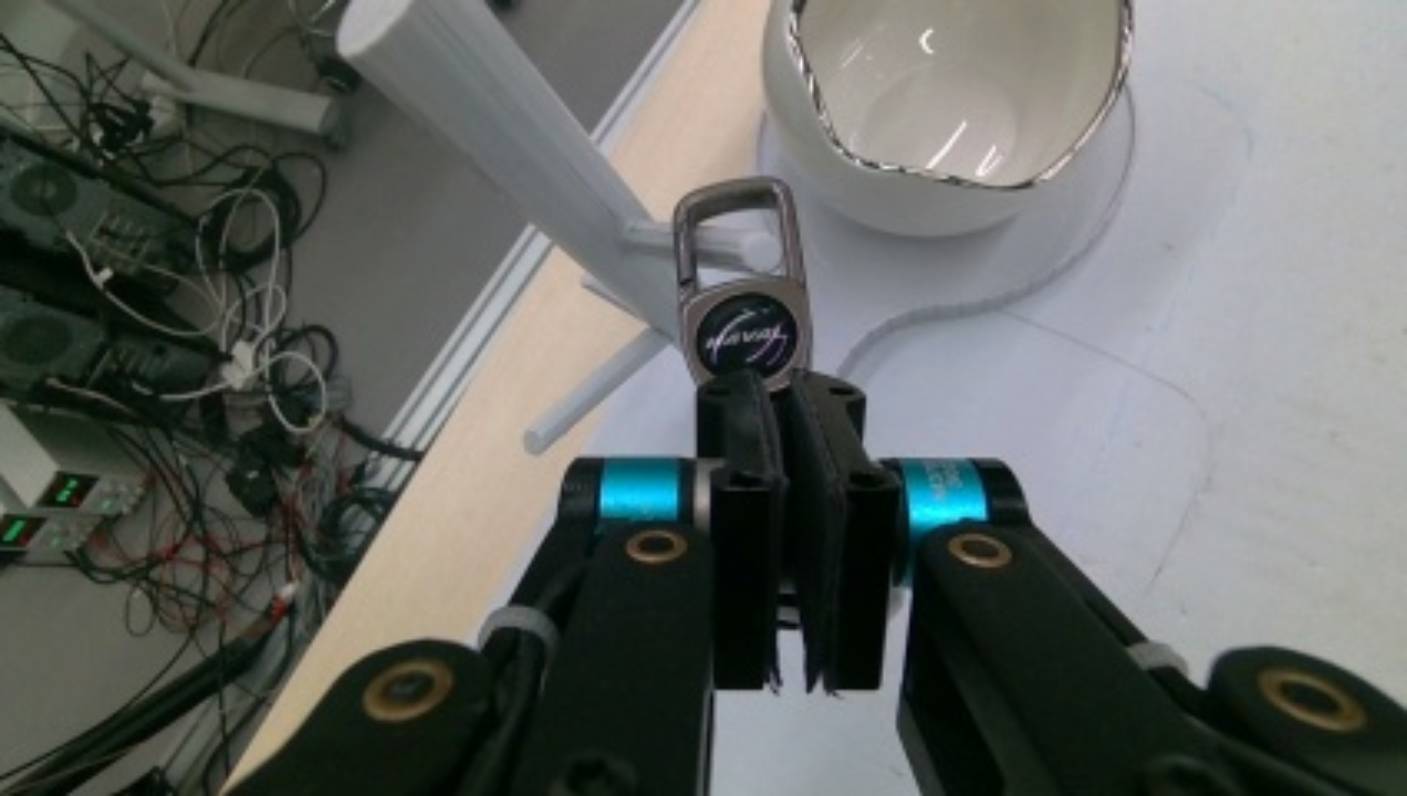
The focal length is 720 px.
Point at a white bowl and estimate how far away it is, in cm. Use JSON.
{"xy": [947, 101], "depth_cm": 33.2}
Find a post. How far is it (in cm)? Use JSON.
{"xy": [499, 127], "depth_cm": 11.0}
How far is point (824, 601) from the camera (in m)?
0.08
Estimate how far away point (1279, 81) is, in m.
0.31
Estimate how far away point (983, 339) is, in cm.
31.6
